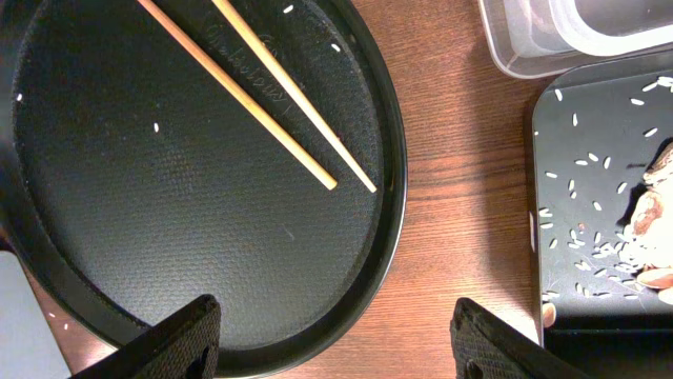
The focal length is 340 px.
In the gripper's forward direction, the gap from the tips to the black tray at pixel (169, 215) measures 7.1 inches.
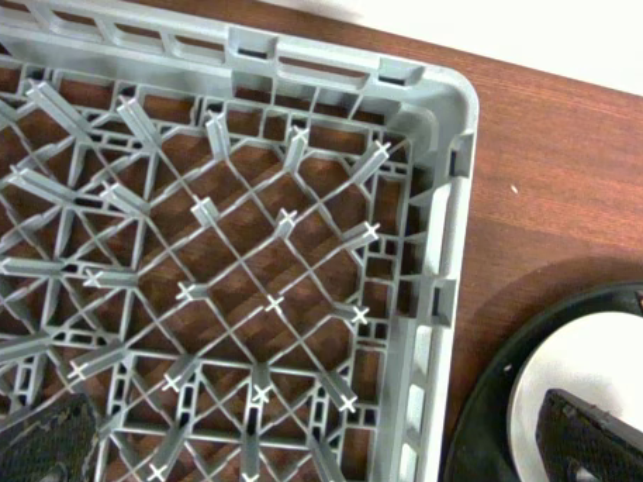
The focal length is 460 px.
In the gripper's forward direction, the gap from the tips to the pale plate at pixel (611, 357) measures 9.6 inches.
